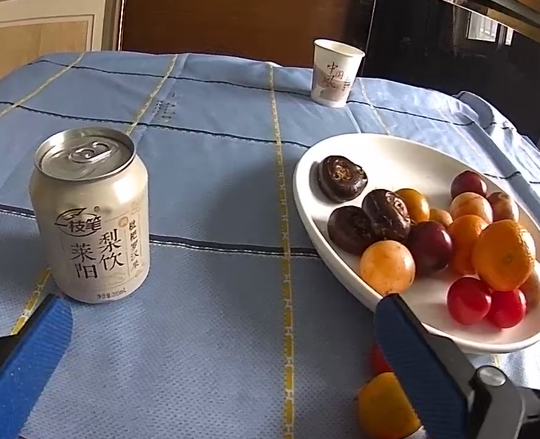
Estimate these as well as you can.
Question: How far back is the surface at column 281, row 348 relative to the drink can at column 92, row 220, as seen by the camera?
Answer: 47 mm

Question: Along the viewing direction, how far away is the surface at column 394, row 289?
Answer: 225 mm

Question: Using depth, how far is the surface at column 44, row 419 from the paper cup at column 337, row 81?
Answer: 493 mm

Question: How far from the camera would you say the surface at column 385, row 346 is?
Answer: 108 mm

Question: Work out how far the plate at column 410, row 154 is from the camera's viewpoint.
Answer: 375 mm

